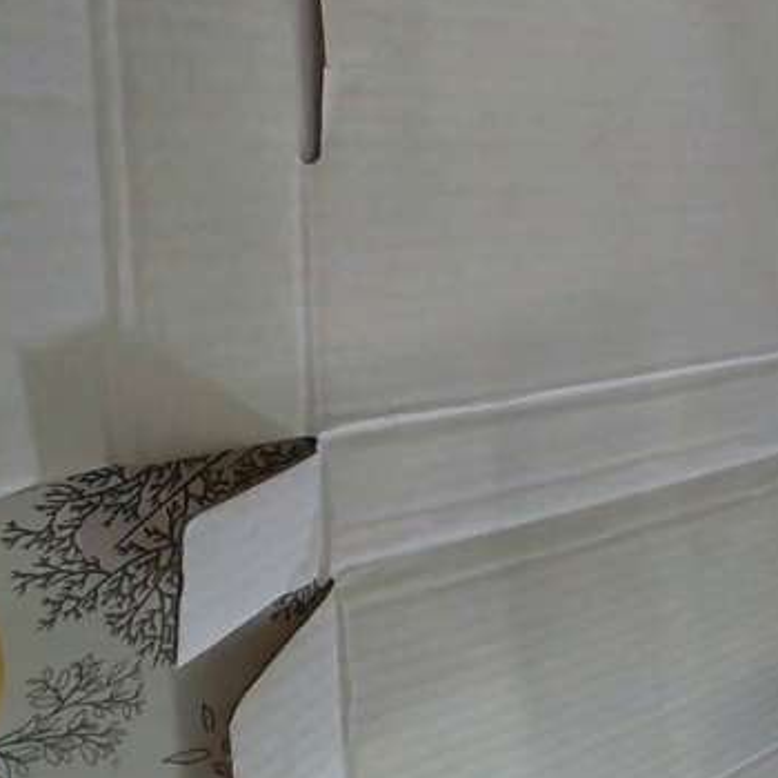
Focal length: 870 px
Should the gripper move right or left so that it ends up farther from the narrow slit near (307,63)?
right

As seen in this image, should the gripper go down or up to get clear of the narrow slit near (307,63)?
down

